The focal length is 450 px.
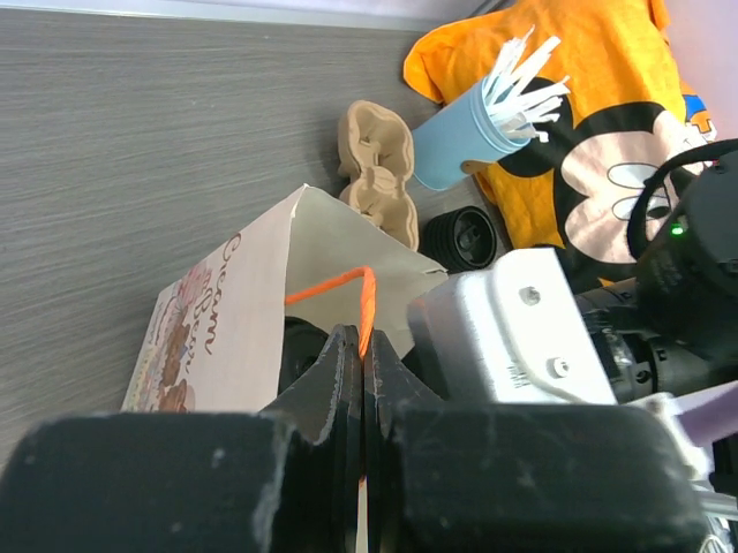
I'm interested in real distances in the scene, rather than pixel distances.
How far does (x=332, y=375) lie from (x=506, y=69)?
0.617 m

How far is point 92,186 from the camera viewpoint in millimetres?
431

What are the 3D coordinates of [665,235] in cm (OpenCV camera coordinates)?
(11.3, -1.7, 17.1)

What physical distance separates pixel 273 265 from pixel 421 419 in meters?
0.199

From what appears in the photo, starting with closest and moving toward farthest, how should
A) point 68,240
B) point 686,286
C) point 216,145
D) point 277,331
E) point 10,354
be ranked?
point 686,286
point 277,331
point 10,354
point 68,240
point 216,145

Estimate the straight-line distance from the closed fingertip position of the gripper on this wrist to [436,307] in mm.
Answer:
32

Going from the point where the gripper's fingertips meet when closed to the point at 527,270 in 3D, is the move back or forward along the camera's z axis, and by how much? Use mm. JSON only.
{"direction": "back", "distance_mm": 24}

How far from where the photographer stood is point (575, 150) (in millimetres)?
662

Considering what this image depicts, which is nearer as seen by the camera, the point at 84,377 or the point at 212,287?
the point at 212,287

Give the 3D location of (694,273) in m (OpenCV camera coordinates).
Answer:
(0.117, -0.002, 0.161)

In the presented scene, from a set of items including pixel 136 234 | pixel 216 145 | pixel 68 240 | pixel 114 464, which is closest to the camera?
pixel 114 464

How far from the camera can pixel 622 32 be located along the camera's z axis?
61.3 centimetres

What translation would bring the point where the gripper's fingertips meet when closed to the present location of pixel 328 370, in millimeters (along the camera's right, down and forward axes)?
(-6, 2, -48)

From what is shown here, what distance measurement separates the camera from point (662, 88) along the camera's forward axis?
60.6 centimetres

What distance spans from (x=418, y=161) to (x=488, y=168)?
13.9cm

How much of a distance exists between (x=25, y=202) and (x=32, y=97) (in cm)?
10.5

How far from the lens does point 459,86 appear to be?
741 mm

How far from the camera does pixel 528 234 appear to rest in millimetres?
743

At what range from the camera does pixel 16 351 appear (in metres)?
0.368

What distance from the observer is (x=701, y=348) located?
177 mm

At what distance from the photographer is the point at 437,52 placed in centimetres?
76.2

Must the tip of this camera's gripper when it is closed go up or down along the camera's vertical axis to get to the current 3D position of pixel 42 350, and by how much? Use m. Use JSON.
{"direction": "down", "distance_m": 0.042}

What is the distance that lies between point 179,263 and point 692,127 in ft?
2.298

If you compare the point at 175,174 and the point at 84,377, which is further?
the point at 175,174

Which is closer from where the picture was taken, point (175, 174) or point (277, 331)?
point (277, 331)

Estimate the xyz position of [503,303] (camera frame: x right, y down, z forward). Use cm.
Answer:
(3.4, 0.6, 11.5)

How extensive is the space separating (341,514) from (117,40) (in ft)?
1.873
